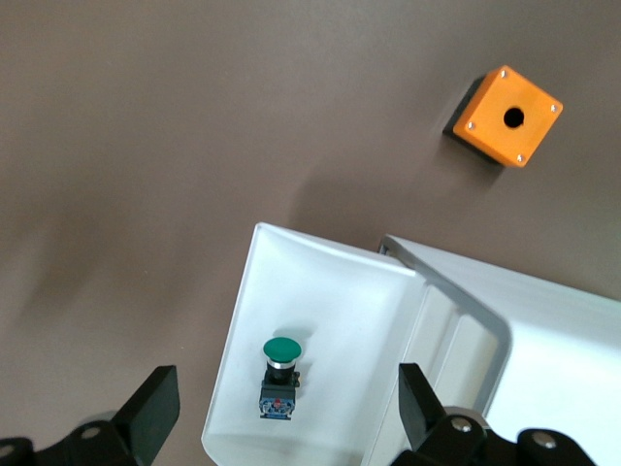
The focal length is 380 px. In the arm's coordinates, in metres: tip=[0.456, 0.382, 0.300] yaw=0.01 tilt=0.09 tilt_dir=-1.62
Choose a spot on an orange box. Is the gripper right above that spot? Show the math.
Orange box: at (506, 116)
Where the gripper would land: (300, 249)
Gap right in the image ~ 0.211 m
Gap up in the image ~ 0.130 m
Image right, in the arm's axes = (cos(yaw), sin(yaw)) = (cos(0.01), sin(0.01)) = (1.000, 0.010)
Image up, in the arm's axes = (-sin(yaw), cos(yaw)) = (-0.010, 1.000)
Move = gap right * image right + gap up * image up = 0.211 * (1.000, 0.010) + 0.130 * (-0.010, 1.000) = (0.210, 0.132) m
New position = tip + move = (0.456, 0.382) + (0.210, 0.132) = (0.666, 0.514) m
Distance to move = sqrt(0.210**2 + 0.132**2) = 0.248 m
Lined up (within 0.02 m)? 0.248 >= 0.02, so no
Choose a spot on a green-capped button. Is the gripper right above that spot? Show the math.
Green-capped button: at (281, 349)
Where the gripper would land: (300, 249)
Gap right in the image ~ -0.020 m
Gap up in the image ~ -0.097 m
Image right, in the arm's axes = (cos(yaw), sin(yaw)) = (cos(0.01), sin(0.01)) = (1.000, 0.010)
Image up, in the arm's axes = (-sin(yaw), cos(yaw)) = (-0.010, 1.000)
Move = gap right * image right + gap up * image up = -0.020 * (1.000, 0.010) + (-0.097) * (-0.010, 1.000) = (-0.019, -0.097) m
New position = tip + move = (0.456, 0.382) + (-0.019, -0.097) = (0.437, 0.285) m
Distance to move = sqrt((-0.019)**2 + (-0.097)**2) = 0.099 m
Lined up (within 0.02 m)? 0.099 >= 0.02, so no
